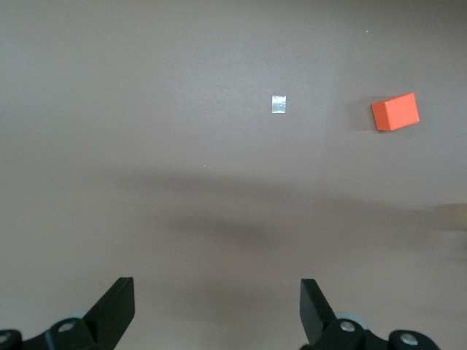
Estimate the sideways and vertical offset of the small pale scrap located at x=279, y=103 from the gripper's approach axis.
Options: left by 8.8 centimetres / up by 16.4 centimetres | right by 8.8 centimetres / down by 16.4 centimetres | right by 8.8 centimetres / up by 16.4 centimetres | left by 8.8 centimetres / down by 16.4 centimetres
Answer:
right by 8.8 centimetres / up by 16.4 centimetres
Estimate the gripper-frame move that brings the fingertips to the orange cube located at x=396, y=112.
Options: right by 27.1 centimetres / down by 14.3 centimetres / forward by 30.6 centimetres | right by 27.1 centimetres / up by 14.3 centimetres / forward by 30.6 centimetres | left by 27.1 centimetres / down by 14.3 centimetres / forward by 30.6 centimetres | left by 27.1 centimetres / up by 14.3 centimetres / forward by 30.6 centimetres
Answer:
right by 27.1 centimetres / up by 14.3 centimetres / forward by 30.6 centimetres
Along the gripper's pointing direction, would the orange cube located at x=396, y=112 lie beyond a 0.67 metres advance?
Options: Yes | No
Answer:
No
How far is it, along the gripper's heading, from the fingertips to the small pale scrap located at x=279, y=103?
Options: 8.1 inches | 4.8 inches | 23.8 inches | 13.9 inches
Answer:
13.9 inches
